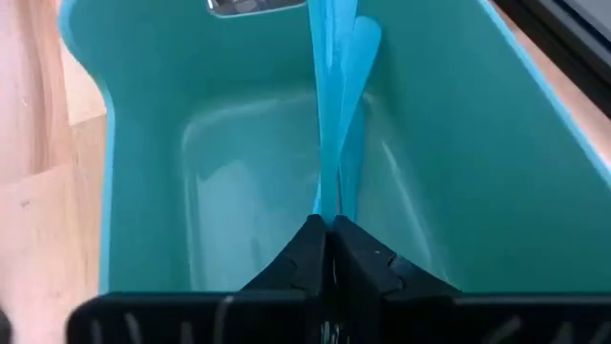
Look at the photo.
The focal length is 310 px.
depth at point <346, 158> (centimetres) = 14.9
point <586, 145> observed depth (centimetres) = 8.5
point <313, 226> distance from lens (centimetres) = 9.4
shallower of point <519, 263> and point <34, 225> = point <519, 263>
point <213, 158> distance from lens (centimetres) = 17.1
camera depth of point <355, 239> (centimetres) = 8.5
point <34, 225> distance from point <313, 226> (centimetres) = 16.0
